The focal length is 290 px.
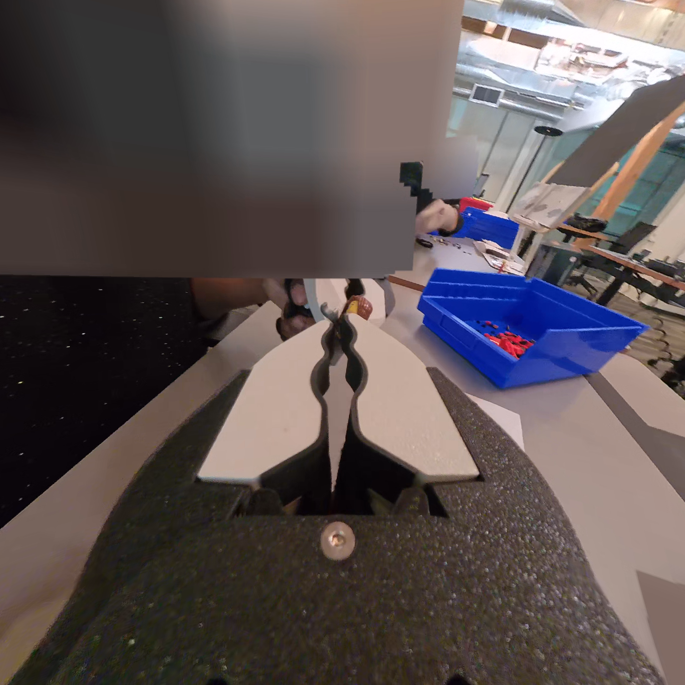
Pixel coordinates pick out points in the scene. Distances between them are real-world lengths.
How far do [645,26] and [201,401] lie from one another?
17.500 ft

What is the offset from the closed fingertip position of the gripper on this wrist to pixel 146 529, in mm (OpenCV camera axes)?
(-36, 45, -89)

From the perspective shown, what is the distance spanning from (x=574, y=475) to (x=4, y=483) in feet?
1.598

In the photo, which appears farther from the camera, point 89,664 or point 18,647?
point 18,647

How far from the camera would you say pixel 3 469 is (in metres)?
0.182

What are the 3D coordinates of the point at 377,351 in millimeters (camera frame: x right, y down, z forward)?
(13, 3, 103)

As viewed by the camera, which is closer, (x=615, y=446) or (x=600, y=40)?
(x=615, y=446)

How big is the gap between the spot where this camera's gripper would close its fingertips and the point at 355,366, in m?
0.048

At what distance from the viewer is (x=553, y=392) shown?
0.444 m

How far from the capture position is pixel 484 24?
14.172 ft

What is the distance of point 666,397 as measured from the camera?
1.691 ft

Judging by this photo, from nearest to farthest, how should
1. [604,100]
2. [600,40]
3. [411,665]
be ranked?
[411,665]
[600,40]
[604,100]

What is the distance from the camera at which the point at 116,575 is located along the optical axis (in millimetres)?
49

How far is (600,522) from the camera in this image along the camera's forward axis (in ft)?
0.891

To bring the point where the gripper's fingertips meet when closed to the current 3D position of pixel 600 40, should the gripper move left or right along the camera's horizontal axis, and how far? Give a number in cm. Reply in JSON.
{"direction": "right", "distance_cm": 282.2}

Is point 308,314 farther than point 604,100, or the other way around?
point 604,100

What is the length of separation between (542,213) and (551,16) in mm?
3954

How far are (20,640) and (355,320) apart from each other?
8.85 inches

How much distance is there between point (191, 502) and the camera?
0.194 ft

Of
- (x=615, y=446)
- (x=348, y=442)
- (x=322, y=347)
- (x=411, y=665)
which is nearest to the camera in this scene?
(x=411, y=665)

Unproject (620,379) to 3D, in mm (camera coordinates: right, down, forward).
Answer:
(522, 69, 539)

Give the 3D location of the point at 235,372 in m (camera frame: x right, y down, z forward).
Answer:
(-0.120, 0.034, 0.322)

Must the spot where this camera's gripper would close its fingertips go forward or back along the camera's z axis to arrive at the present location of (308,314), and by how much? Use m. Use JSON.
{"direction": "forward", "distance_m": 0.076}

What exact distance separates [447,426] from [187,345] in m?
0.323

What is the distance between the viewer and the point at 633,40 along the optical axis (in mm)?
3007

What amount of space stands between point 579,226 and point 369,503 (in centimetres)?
466.1

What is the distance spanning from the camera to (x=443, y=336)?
0.486 m
